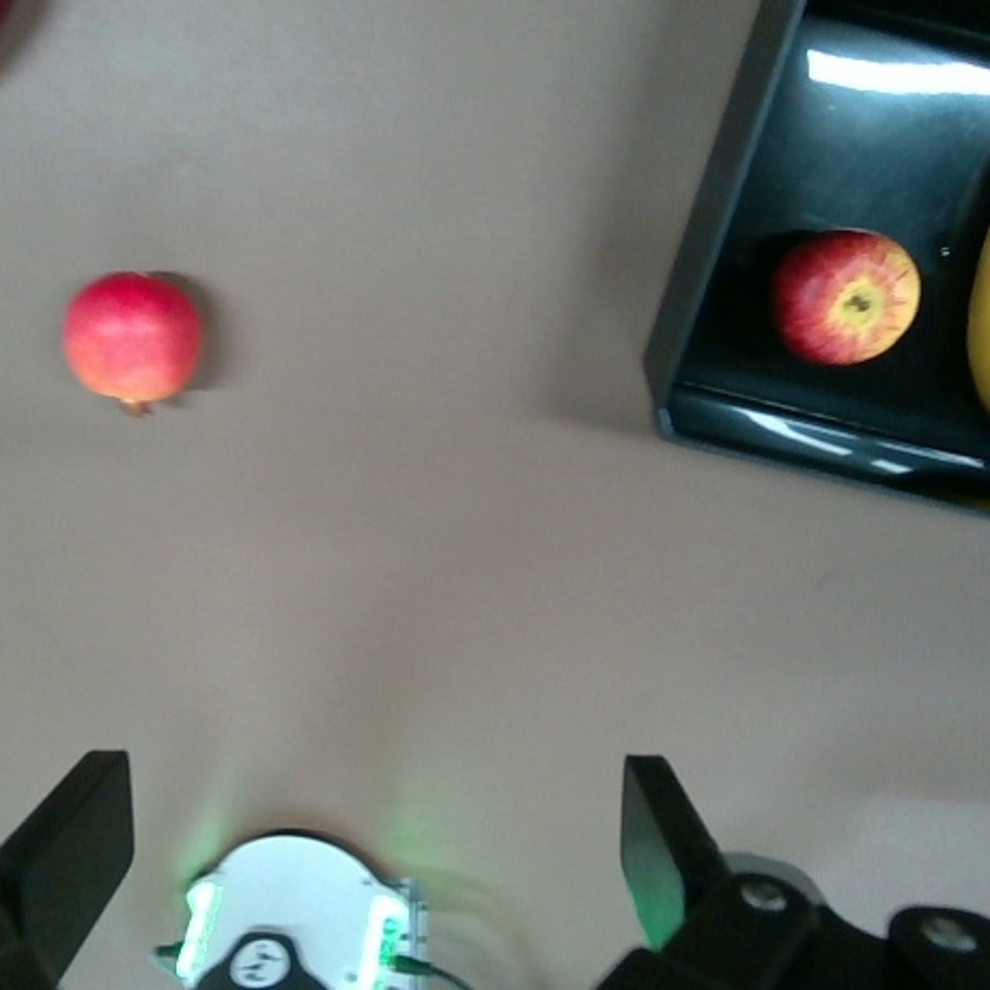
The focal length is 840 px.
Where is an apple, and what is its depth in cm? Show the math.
Position in the image: (844, 289)
Edge pixels: (845, 229), (845, 364)
Size in pixels = 364 - 229 = 135 px
Real size ≈ 7.1 cm
Distance = focal length · real size / size in pixels = 840 · 7.1 / 135 = 44.2 cm
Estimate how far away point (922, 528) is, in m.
0.55
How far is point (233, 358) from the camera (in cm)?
54.5
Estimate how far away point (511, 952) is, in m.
0.73
